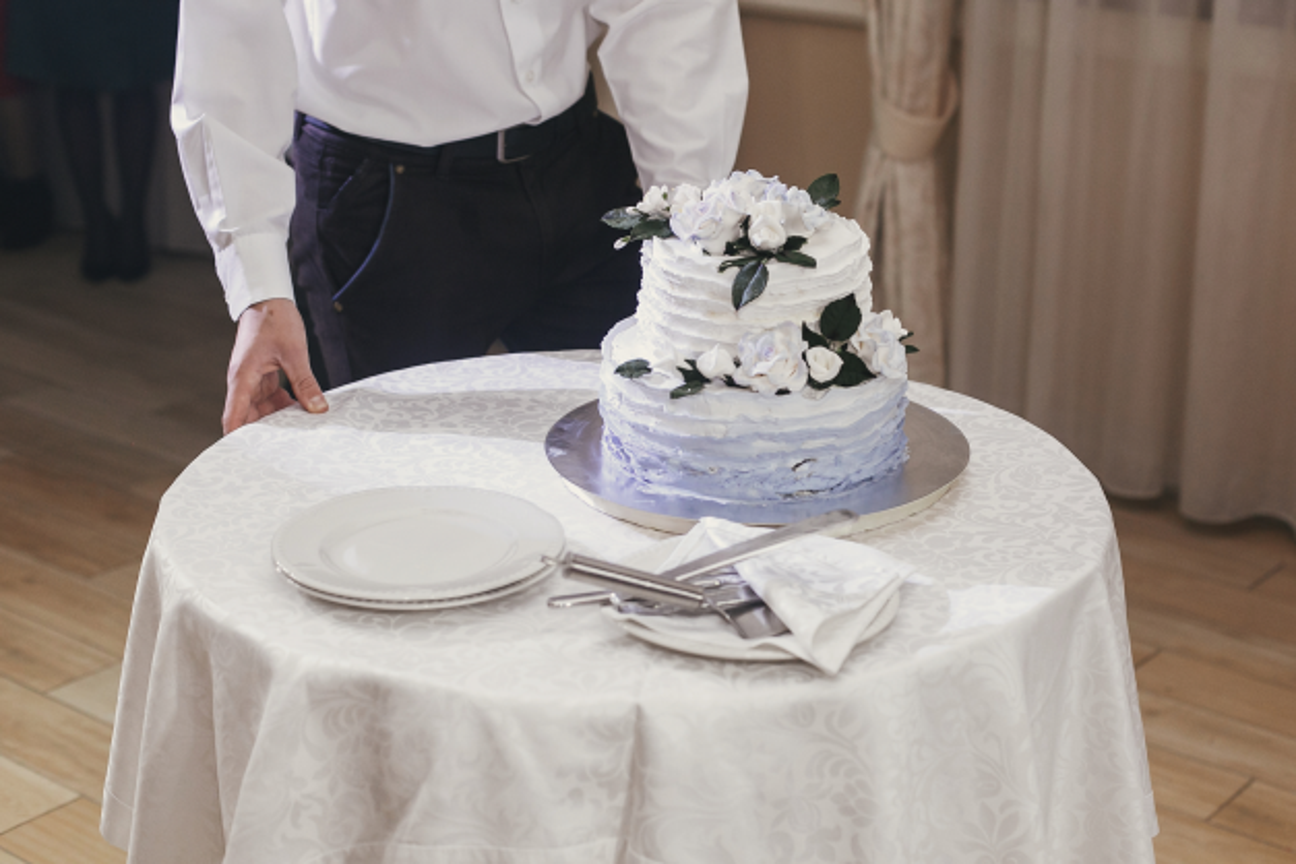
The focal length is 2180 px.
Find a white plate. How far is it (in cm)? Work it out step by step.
Location: (416, 544)
Opposite edges: (273, 552), (563, 536)
Apparent span = sqrt((563 - 273)^2 + (552 - 536)^2) = 290 px
Real span ≈ 23.1 cm
Distance from the camera = focal length * real span / apparent span = 2180 * 23.1 / 290 = 173.6 cm
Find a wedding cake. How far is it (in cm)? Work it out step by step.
Location: (753, 350)
Opposite edges: (724, 180), (778, 499)
Apparent span = sqrt((778 - 724)^2 + (499 - 180)^2) = 324 px
Real span ≈ 26.6 cm
Distance from the camera = focal length * real span / apparent span = 2180 * 26.6 / 324 = 179.0 cm
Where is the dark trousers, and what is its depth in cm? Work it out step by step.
Location: (455, 247)
Opposite edges: (294, 267), (637, 251)
Apparent span = sqrt((637 - 294)^2 + (267 - 251)^2) = 343 px
Real span ≈ 40.1 cm
Distance from the camera = focal length * real span / apparent span = 2180 * 40.1 / 343 = 254.9 cm
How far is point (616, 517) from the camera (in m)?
1.853
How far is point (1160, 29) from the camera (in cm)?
322.6
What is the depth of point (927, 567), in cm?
175.3
